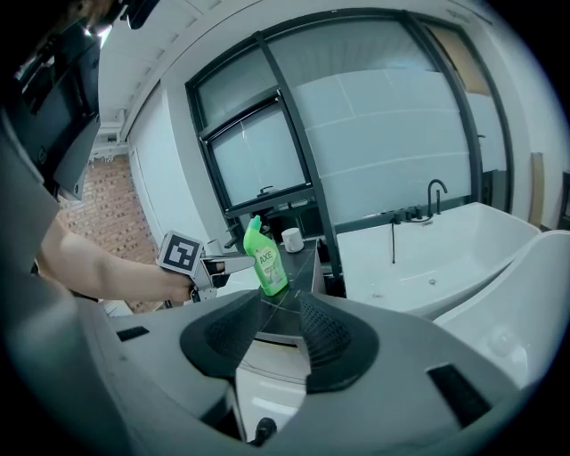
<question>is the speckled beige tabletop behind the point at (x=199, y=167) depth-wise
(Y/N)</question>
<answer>I can't spot any speckled beige tabletop.</answer>
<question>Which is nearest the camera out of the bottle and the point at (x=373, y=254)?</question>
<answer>The bottle.</answer>
